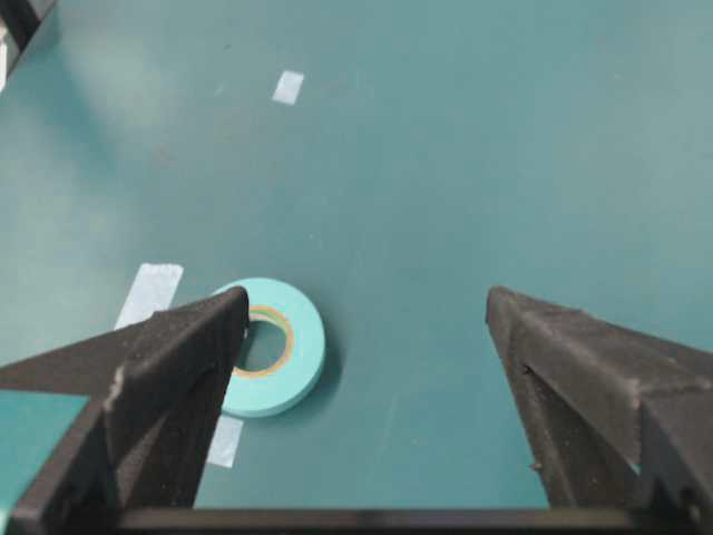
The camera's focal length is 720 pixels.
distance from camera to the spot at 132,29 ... 14.2 inches
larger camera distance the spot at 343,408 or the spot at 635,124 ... the spot at 635,124
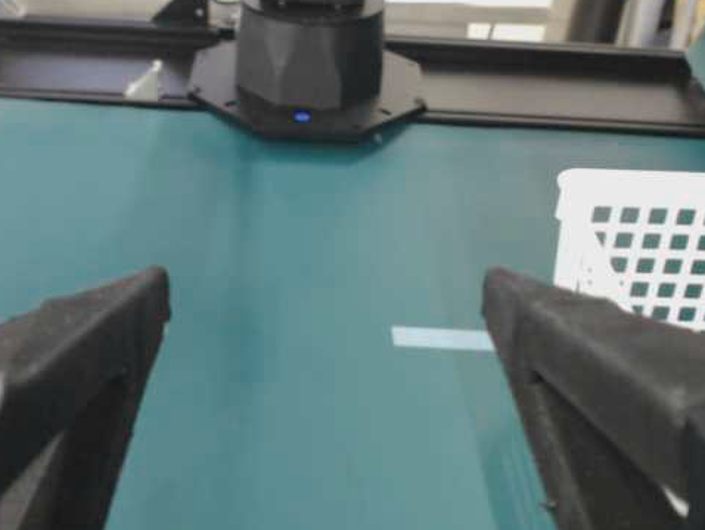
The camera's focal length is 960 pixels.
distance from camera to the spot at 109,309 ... 4.9 inches
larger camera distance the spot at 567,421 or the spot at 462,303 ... the spot at 462,303
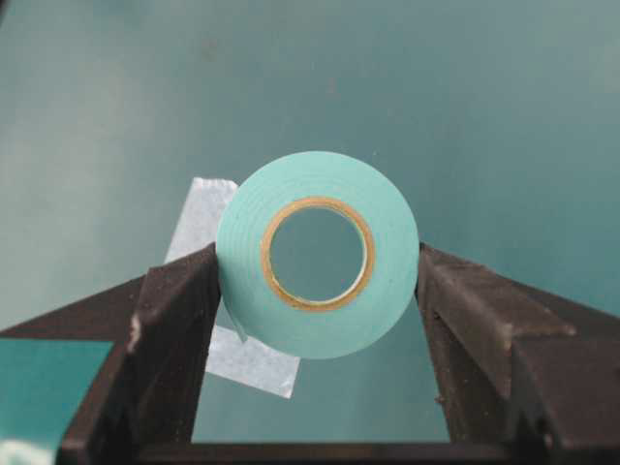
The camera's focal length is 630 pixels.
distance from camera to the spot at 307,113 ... 10.0 inches
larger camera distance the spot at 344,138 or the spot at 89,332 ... the spot at 344,138
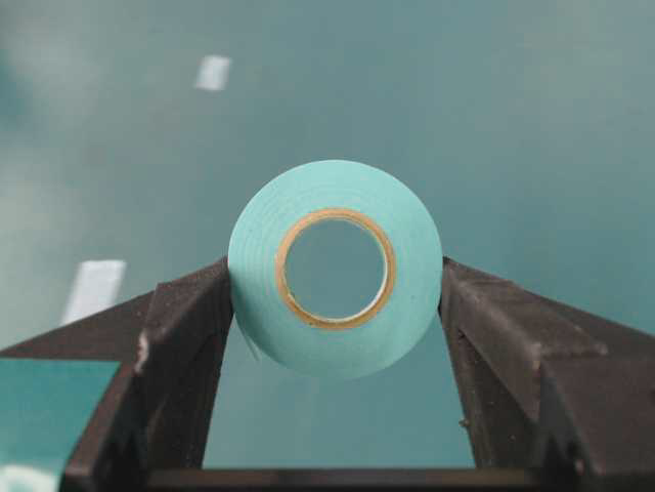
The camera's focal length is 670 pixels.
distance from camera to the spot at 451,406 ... 11.5 inches
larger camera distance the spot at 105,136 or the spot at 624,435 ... the spot at 105,136
